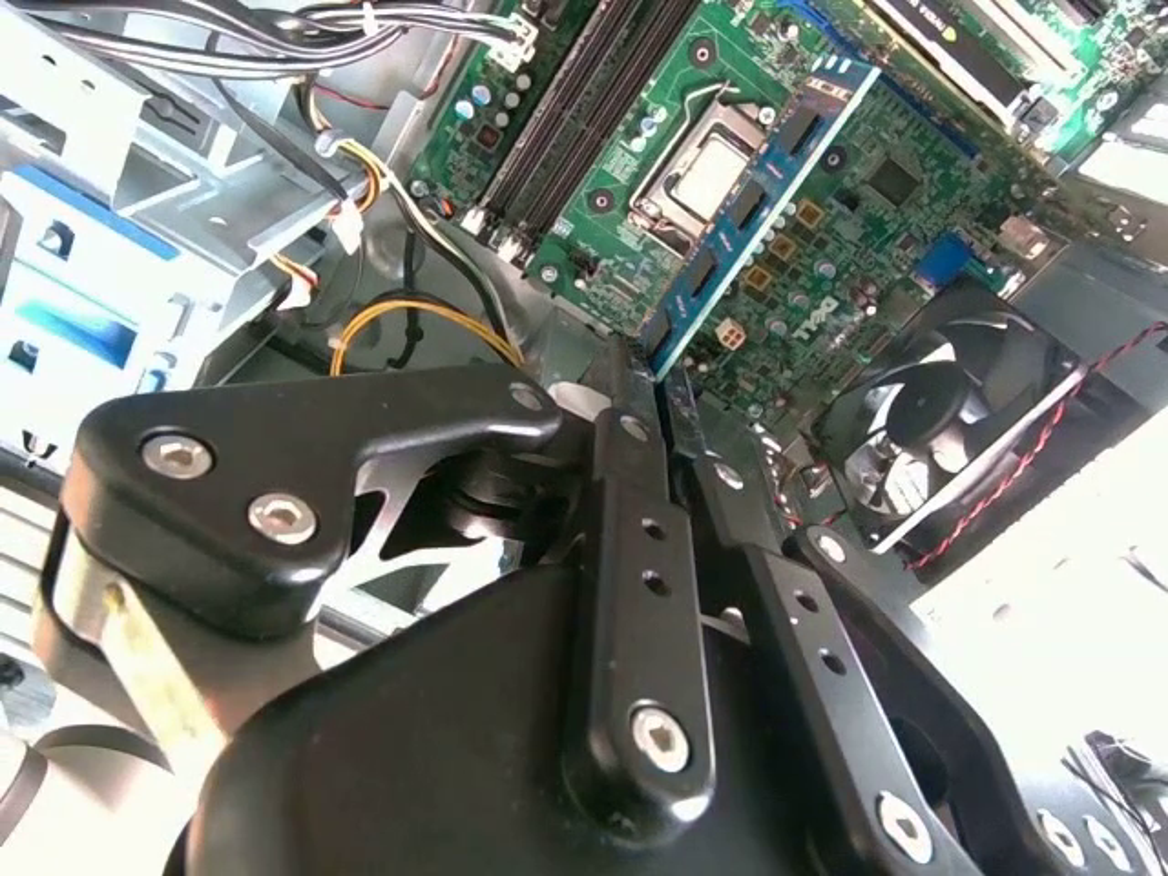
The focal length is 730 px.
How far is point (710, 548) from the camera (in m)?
0.110
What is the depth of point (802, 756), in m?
0.074
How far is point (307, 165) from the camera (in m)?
0.271
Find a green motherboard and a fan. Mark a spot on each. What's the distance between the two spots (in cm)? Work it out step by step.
Green motherboard: at (922, 174), depth ≈ 32.6 cm
Fan: at (931, 424), depth ≈ 26.6 cm
Gap across the image ≈ 11.7 cm
Depth gap = 32.6 - 26.6 = 6.0 cm
Straight-line distance = √(gap across the image² + depth gap²) = √(11.7² + 6.0²) = 13.1 cm
